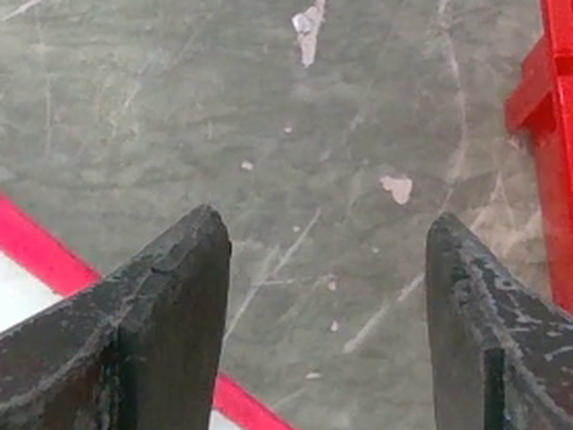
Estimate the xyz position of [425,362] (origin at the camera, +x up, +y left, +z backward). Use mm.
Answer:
(-58, -56, -361)

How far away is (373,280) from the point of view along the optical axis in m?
0.366

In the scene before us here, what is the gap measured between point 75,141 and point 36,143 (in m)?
0.016

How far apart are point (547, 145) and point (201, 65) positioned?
14.8 cm

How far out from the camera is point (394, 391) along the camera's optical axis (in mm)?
360

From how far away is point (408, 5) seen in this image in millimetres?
383

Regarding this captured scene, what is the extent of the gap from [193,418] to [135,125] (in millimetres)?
271

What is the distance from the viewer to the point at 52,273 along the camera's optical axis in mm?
144

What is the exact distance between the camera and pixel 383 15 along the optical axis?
38.2cm

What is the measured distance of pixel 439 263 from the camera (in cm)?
11.8

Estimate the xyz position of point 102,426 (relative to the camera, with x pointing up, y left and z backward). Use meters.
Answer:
(-0.018, 0.015, -0.079)

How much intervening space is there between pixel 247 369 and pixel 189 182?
0.078m

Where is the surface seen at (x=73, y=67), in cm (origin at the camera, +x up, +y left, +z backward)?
(6.3, 8.9, -38.1)

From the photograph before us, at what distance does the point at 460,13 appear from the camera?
38.2 centimetres

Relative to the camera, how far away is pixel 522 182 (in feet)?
1.216

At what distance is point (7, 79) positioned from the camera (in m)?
0.381
